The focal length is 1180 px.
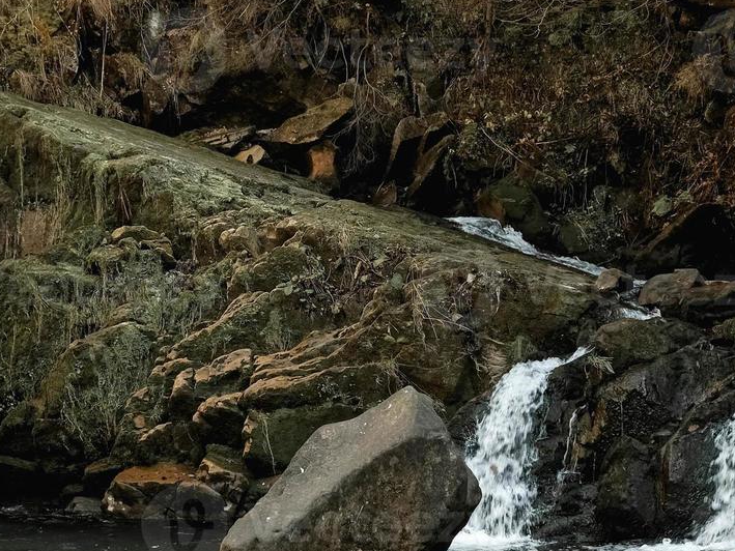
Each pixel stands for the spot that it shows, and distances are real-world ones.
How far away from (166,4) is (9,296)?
19.6 feet

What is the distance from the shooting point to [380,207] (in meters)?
14.6

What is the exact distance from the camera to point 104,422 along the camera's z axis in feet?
37.4

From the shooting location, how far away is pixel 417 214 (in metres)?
14.2

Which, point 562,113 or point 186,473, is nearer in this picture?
point 186,473

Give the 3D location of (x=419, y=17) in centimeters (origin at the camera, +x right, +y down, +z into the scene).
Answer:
(70, -357, 1663)

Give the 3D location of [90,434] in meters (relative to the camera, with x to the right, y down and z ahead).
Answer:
(-2.73, 1.57, 11.43)

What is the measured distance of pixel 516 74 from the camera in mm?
16184

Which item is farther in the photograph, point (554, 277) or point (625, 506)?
point (554, 277)

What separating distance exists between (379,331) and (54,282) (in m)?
3.59

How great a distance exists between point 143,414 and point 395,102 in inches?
250

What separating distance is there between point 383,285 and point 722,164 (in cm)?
536

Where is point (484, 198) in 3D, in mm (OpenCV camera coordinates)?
(1467, -973, 15238)

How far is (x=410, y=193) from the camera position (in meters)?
15.1

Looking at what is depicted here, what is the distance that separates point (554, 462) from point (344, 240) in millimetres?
2979

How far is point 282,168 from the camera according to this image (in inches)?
605

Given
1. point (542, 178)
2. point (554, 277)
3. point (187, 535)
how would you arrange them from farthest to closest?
point (542, 178), point (554, 277), point (187, 535)

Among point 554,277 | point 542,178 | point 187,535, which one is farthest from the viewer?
point 542,178

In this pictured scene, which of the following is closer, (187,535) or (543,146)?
(187,535)

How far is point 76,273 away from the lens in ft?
39.8

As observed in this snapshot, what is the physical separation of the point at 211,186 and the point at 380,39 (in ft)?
15.7

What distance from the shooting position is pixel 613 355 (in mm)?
10589

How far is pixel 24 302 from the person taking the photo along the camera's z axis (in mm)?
12142
